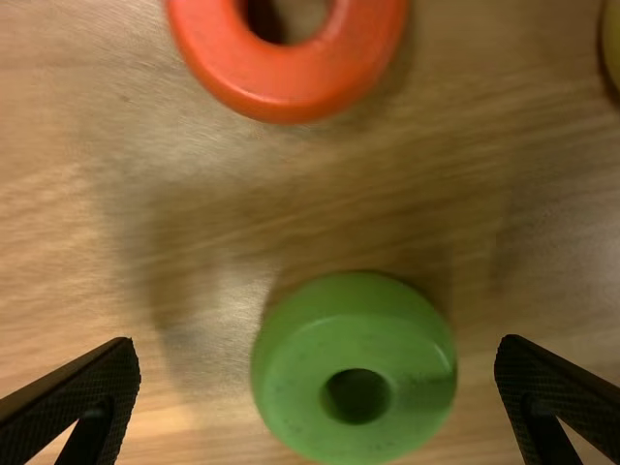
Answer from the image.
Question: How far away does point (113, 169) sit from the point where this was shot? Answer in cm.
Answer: 9.0 centimetres.

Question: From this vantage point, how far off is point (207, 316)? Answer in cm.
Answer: 10.5 centimetres.

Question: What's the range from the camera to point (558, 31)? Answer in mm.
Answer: 81 millimetres.

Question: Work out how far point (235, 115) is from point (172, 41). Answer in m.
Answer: 0.020 metres.

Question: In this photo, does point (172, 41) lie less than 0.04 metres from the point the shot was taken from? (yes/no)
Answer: No.

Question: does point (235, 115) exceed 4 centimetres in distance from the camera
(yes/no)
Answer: Yes.

